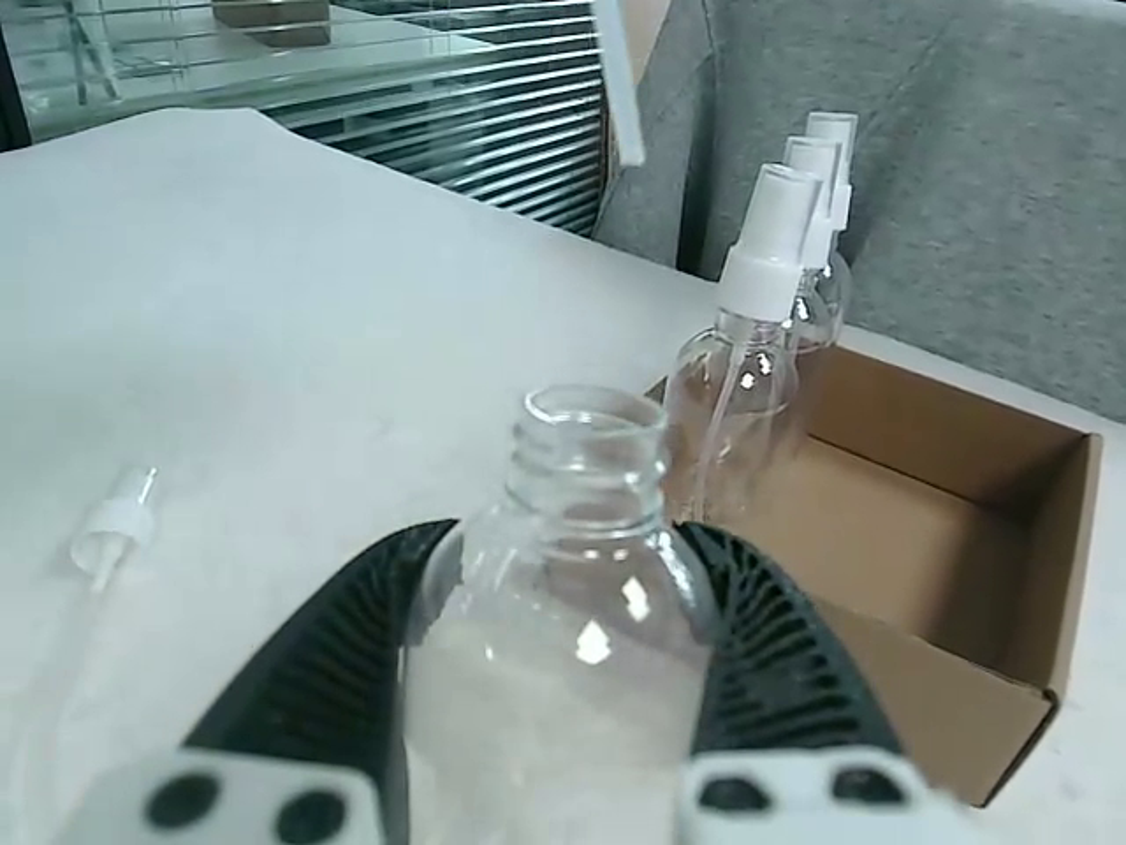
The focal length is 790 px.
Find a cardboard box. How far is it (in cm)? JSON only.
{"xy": [933, 506], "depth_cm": 33.1}
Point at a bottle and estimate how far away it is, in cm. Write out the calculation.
Position in the image: (732, 386)
Opposite edges: (688, 342), (793, 352)
Size in the image = √((793 - 688)² + (352 - 342)²) = 105 px
Real size ≈ 3.3 cm
Distance from the camera = focal length · real size / size in the image = 790 · 3.3 / 105 = 24.8 cm
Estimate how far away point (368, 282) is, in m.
0.449
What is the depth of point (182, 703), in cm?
23.4
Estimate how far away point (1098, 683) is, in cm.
26.7
